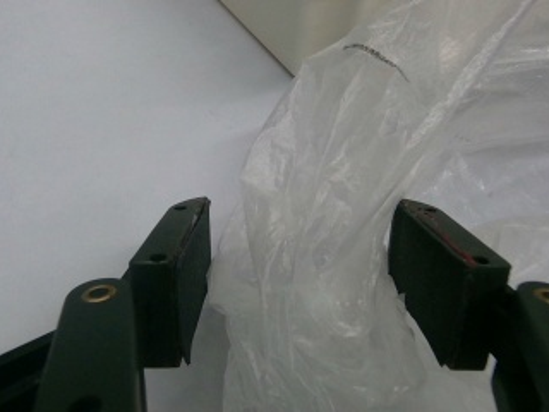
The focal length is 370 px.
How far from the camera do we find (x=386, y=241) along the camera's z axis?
0.354ft

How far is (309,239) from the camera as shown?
10.3 cm

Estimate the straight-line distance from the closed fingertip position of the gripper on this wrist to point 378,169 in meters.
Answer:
0.035

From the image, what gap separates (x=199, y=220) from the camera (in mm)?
87

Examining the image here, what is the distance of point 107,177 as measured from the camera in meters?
0.136

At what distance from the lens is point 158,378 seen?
0.322ft

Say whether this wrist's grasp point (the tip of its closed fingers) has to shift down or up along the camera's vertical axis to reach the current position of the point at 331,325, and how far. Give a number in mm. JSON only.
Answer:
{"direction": "down", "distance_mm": 21}

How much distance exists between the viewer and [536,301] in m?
0.063

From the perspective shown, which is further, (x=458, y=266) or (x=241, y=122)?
(x=241, y=122)

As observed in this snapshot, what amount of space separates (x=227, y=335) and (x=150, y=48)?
0.152m

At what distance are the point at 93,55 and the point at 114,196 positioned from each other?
88 mm

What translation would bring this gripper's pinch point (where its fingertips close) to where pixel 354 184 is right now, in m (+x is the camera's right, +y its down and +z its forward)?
(0.019, -0.014, 0.004)

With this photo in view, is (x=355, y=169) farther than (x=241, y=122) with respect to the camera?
No

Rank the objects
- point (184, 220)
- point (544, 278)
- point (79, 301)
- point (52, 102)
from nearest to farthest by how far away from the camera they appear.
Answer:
point (79, 301) < point (184, 220) < point (544, 278) < point (52, 102)

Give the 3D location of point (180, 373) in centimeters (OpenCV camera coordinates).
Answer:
(-2.5, 4.5, 9.9)

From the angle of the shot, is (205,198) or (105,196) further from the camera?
(105,196)

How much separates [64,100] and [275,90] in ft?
0.303

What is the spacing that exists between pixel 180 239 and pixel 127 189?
6.8 centimetres

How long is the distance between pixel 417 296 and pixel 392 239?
0.019m

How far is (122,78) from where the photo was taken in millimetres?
168

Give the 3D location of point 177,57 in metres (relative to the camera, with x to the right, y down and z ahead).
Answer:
(-0.048, -0.073, 0.181)

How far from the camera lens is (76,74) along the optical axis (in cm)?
16.7

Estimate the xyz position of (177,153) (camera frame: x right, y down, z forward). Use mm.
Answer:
(-38, -20, 145)

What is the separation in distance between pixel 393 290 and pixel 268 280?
0.107ft

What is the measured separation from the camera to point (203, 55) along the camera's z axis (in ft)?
0.601

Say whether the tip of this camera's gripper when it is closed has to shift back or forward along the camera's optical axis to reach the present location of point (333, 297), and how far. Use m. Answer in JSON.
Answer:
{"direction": "back", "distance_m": 0.019}

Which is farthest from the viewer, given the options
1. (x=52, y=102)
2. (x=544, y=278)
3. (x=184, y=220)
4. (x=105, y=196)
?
(x=52, y=102)
